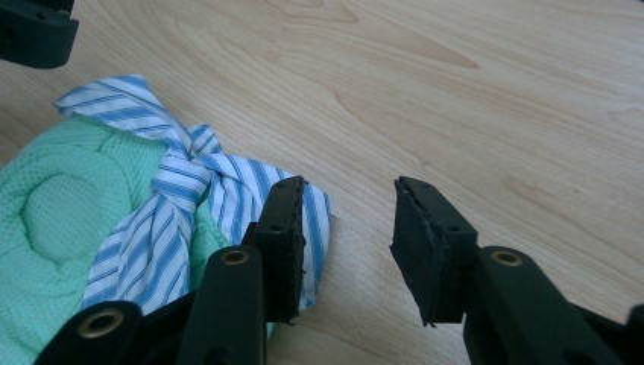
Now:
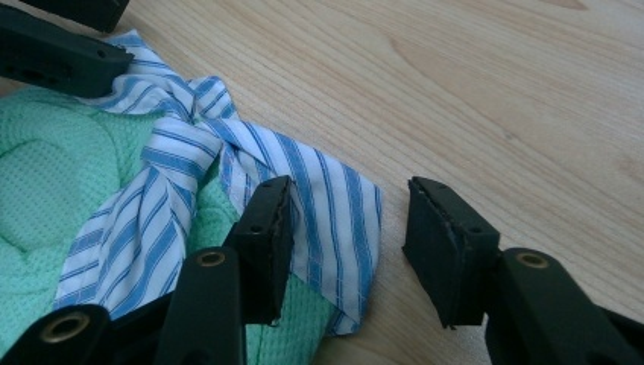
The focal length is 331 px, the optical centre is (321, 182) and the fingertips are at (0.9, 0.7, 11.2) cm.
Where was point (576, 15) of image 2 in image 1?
[471, 72]
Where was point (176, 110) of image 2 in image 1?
[178, 148]
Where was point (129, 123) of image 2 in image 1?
[135, 158]
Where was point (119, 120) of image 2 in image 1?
[126, 156]
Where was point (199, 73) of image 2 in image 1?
[190, 124]
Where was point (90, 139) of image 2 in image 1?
[105, 172]
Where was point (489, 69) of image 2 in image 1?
[409, 113]
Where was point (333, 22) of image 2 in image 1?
[291, 82]
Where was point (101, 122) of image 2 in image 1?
[112, 158]
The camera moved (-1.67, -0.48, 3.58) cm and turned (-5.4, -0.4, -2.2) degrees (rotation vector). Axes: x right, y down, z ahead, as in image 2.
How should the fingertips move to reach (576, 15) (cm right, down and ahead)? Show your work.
Match in image 1: (471, 72)
Lens distortion: small
Without the rotation = (471, 72) rotated by (5.4, 0.4, 2.2) degrees = (484, 42)
Parallax in x = 484 - 576 = -92 px
Pixels from centre = 484 - 321 = 163 px
Depth = (focal length * move right - pixels from centre * move ahead) / parallax = (331 * (-1.67) - 163 * 3.58) / (-92) = (-552.77 - 583.54) / (-92) = -1136.31 / (-92) = 12.4 cm
Right of the camera = (x - centre x) * depth / focal length = (576 - 321) * 12.4 / 331 = 9.6 cm
Down from the camera = (y - centre y) * depth / focal length = (15 - 182) * 12.4 / 331 = -6.3 cm
From the fingertips = (right, down, depth) - fingertips = (9.6, -6.3, 12.4) - (0.9, 0.7, 11.2) = (8.7, -7.0, 1.2) cm
Between the fingers? no
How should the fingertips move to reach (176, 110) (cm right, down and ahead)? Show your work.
Match in image 1: (178, 148)
Lens distortion: small
Without the rotation = (178, 148) rotated by (5.4, 0.4, 2.2) degrees = (181, 111)
Parallax in x = 181 - 176 = 5 px, too small to triangulate
Depth ≈ 11.8 cm
Right of the camera = (x - centre x) * depth / focal length = (176 - 321) * 11.8 / 331 = -5.2 cm
Down from the camera = (y - centre y) * depth / focal length = (110 - 182) * 11.8 / 331 = -2.6 cm
From the fingertips = (right, down, depth) - fingertips = (-5.2, -2.6, 11.8) - (0.9, 0.7, 11.2) = (-6.1, -3.3, 0.6) cm
Between the fingers? no
